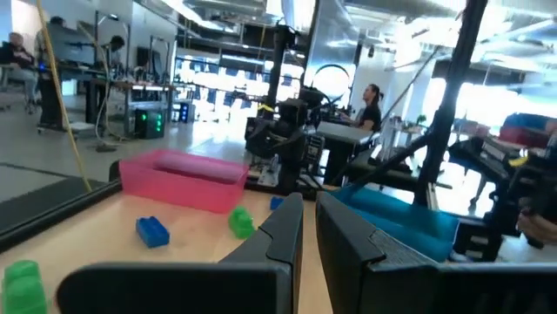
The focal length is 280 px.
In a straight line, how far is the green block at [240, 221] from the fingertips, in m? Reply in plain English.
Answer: From the fingertips, the distance to the green block at [240, 221] comes to 0.416 m.
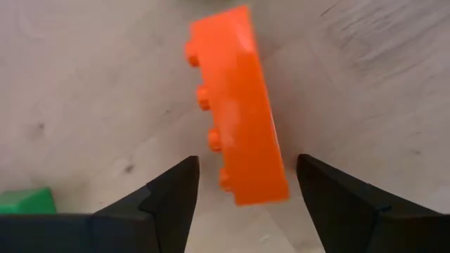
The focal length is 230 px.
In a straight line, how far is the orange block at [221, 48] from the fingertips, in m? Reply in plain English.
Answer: From the fingertips, the distance to the orange block at [221, 48] comes to 0.058 m.
